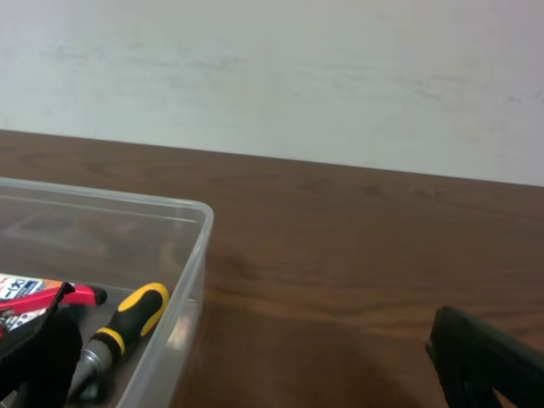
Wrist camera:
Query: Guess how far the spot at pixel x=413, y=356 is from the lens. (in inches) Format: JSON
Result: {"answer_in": 11.8}
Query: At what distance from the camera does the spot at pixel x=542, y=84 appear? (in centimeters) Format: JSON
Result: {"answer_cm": 52.6}
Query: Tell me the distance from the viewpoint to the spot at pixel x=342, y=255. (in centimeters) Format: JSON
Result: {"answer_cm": 40.6}
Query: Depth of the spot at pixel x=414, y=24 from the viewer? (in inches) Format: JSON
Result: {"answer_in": 19.9}
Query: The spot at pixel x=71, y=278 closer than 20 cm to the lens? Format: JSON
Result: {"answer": false}
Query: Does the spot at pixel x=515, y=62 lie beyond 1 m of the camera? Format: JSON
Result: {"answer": false}
